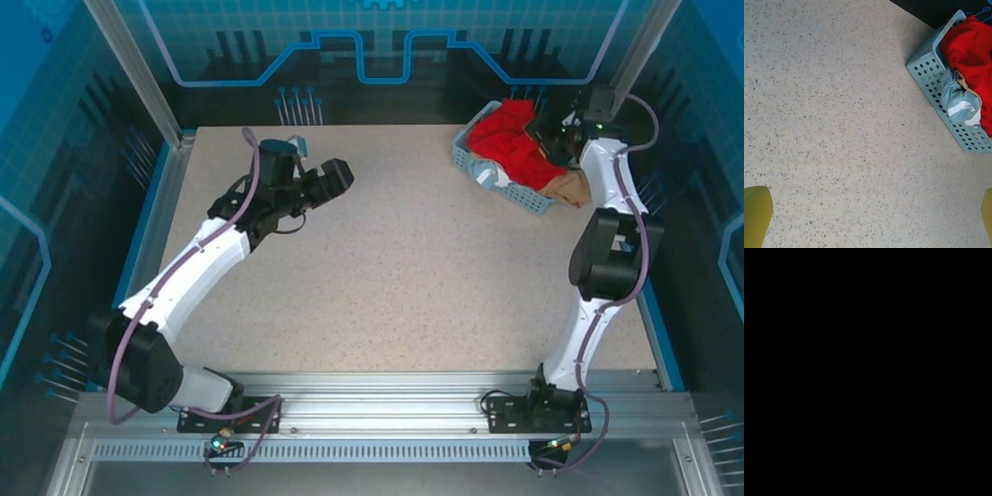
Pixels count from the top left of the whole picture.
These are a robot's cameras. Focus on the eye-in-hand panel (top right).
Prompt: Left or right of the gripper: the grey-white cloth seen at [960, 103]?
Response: right

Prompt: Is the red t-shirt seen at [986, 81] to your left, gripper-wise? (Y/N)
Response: N.

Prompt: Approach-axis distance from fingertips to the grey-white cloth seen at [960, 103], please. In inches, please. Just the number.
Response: 13.5

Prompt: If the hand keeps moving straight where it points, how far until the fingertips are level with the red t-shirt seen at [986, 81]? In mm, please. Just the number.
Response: 357

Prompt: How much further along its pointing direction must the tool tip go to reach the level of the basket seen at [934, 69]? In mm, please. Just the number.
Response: 394

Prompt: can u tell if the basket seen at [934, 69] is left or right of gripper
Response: right

